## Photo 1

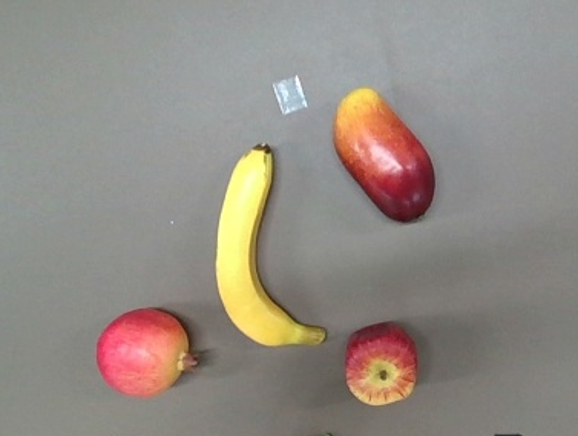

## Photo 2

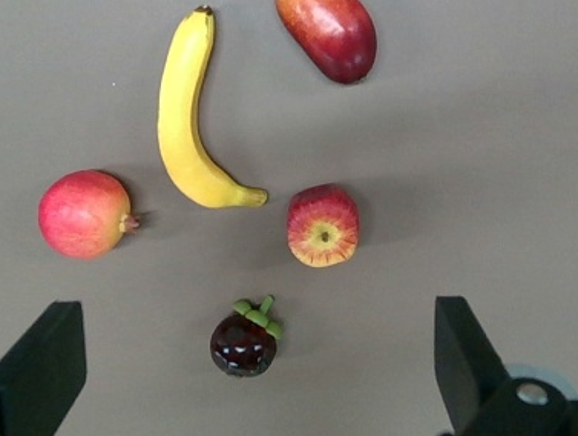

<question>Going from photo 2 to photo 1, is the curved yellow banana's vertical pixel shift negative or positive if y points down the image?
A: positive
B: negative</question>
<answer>A</answer>
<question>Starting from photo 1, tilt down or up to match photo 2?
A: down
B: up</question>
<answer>A</answer>
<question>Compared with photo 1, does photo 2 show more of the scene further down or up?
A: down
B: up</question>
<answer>A</answer>
